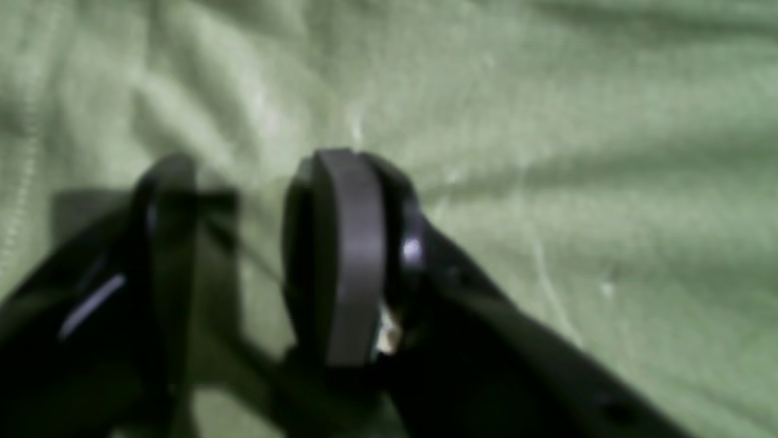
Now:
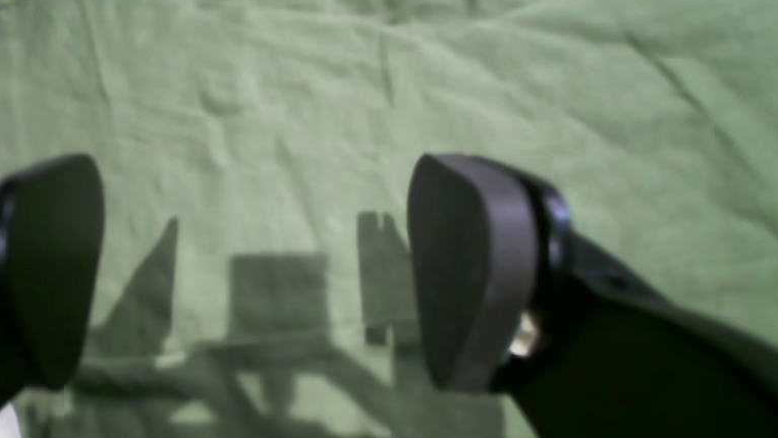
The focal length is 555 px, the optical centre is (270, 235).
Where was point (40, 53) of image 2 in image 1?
out of view
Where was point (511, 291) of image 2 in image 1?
on the gripper
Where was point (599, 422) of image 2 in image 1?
on the gripper
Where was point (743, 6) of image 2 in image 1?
out of view
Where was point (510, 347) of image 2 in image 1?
on the gripper
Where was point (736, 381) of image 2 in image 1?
on the gripper
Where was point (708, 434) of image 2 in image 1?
on the gripper
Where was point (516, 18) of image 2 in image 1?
out of view
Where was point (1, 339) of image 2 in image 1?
on the gripper
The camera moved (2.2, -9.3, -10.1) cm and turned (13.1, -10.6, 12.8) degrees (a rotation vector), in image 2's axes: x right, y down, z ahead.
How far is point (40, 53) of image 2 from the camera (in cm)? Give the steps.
Same point in image 1: out of view, so can't triangulate
Depth by eye ≈ 27.0 cm
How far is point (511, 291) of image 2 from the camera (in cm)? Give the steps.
Same point in image 1: it moves with the camera, so can't triangulate
Depth by eye ≈ 7.3 cm
